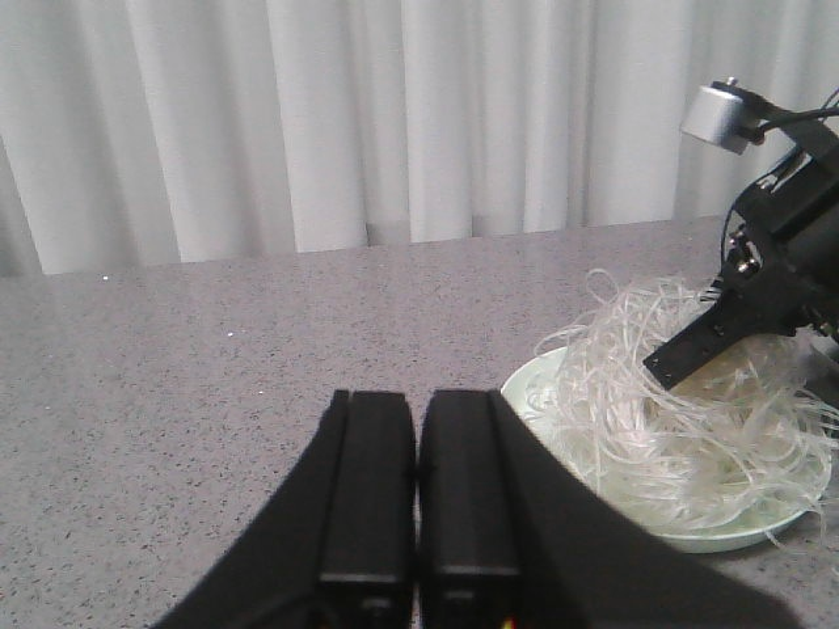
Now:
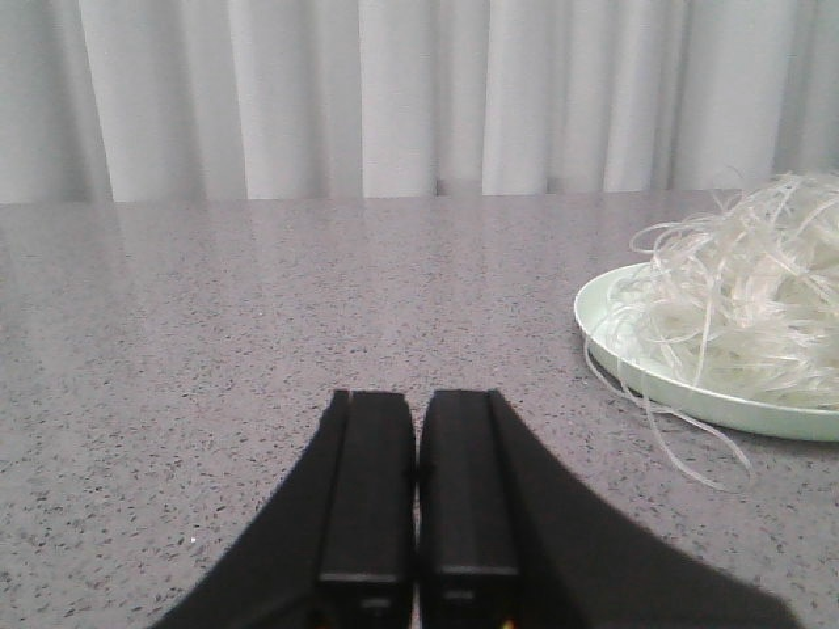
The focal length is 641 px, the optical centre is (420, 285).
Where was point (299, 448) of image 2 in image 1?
hidden
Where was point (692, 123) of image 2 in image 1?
[601, 161]
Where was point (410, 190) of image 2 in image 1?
[342, 241]
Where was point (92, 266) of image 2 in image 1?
[32, 371]
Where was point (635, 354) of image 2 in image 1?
hidden
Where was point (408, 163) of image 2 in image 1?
[337, 215]
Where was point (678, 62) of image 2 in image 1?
[584, 107]
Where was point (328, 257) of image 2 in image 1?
[266, 342]
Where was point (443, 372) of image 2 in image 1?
hidden
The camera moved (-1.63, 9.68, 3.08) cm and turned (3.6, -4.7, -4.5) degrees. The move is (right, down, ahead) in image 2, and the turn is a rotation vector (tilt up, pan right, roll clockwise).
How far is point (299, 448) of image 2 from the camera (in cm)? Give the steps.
In image 1: hidden, so can't triangulate
Depth ≈ 27.9 cm
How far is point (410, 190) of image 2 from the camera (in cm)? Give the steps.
In image 1: (342, 241)
Lens distortion: small
With the camera's turn undone = (342, 241) rotated by (-3.6, 4.7, 4.5) degrees = (397, 278)
Shift in y = 278 − 190 = 88 px
Pixels from centre = 278 − 285 = -7 px
Depth = (focal length × move down − pixels from centre × move ahead) ÷ shift = (641 × 9.68 − (-7) × 3.08) ÷ 88 = (6204.88 − (-21.56)) ÷ 88 = 6226.44 ÷ 88 = 70.8 cm
